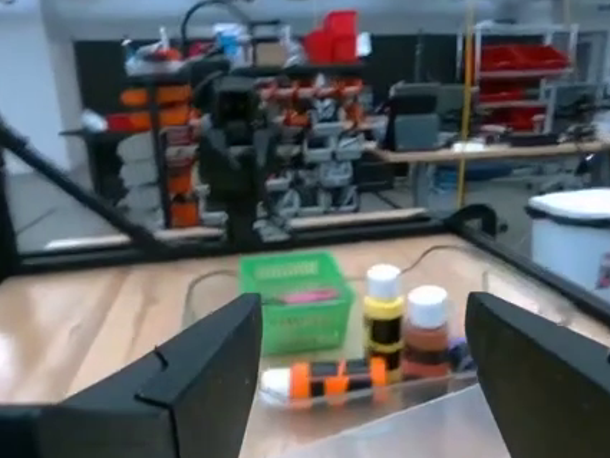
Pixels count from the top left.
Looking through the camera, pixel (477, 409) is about 14 inches away.
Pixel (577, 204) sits 77 inches from the camera.
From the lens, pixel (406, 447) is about 13 inches away.
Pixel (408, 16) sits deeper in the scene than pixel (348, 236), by 169 inches.
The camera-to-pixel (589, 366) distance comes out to 3 inches.
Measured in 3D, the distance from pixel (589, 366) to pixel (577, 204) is 87 inches.
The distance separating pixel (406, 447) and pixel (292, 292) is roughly 11 inches.
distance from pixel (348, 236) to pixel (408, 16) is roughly 198 inches
